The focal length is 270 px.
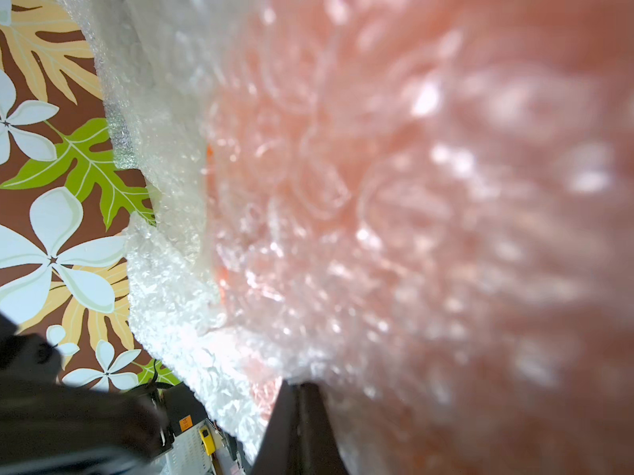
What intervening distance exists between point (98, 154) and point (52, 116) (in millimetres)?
83

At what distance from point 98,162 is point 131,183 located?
0.07 m

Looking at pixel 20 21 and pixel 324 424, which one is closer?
pixel 324 424

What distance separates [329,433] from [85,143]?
643 millimetres

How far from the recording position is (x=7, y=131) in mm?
407

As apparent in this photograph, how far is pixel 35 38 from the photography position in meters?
0.41

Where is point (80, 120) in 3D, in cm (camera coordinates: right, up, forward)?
(-44.5, 20.4, 46.5)

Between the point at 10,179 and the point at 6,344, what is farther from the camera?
the point at 10,179

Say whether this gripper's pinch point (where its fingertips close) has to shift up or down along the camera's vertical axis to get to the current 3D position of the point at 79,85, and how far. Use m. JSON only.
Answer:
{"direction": "up", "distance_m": 0.310}

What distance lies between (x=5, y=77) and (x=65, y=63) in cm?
8.7

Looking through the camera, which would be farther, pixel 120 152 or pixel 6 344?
pixel 120 152

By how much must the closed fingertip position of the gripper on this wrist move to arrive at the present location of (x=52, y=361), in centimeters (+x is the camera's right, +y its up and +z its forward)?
(-10.7, 0.0, 1.1)

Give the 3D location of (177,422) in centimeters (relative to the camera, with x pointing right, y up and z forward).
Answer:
(-20.4, -25.1, 37.3)

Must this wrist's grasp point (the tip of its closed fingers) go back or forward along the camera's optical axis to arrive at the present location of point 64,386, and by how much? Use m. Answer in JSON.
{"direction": "back", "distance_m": 0.042}

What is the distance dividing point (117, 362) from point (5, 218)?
359 mm

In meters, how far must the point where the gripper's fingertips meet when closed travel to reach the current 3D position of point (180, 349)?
0.09

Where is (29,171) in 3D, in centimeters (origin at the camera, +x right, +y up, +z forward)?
(-51.3, 11.0, 43.4)

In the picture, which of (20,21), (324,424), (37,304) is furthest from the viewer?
(37,304)

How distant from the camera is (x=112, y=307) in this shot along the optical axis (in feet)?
1.84

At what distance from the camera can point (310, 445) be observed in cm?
6.4

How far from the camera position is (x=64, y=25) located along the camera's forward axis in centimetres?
42.7

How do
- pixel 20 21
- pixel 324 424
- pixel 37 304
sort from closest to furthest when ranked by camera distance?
pixel 324 424 < pixel 20 21 < pixel 37 304

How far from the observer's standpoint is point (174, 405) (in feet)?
1.26

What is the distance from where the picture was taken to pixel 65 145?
18.04 inches

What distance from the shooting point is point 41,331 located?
48.9cm

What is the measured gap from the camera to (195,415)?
38.1 centimetres

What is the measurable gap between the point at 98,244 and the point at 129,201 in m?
0.10
